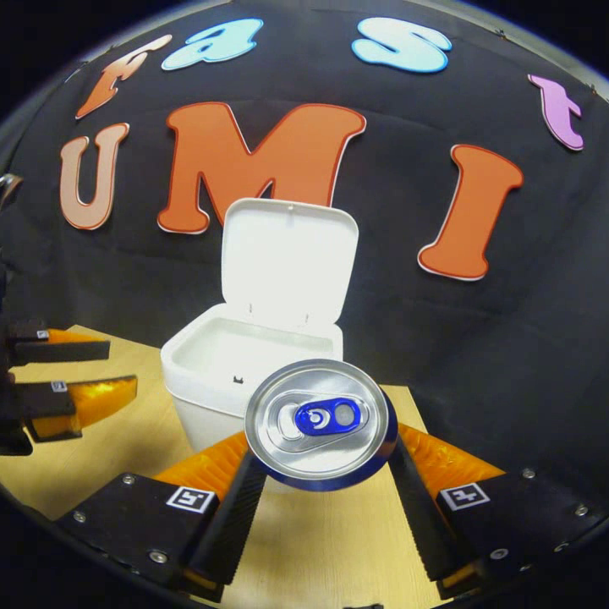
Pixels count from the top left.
Query: Can you tell how far the lid seen at 289,239 is from the camera?
Result: 36.8 cm.
Query: Can you tell how far the can is from the camera?
Result: 10.2 cm.
Query: More than 10 cm wide: is that true of the lid seen at 289,239?
Result: Yes.
Query: In the actual world, the lid seen at 289,239 is how far from the can seen at 319,421?
Result: 31.6 cm.
